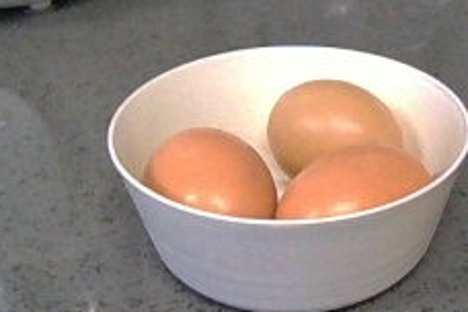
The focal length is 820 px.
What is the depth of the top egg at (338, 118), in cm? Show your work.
True size ≈ 4.4 cm
Edges: (268, 137), (387, 105)
Apparent size = √((387 − 268)² + (137 − 105)²) = 123 px
Depth = focal length × true size / apparent size = 820 × 4.4 / 123 = 29.3 cm
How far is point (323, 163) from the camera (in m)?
0.255
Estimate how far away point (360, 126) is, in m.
0.283
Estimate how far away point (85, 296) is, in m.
0.262
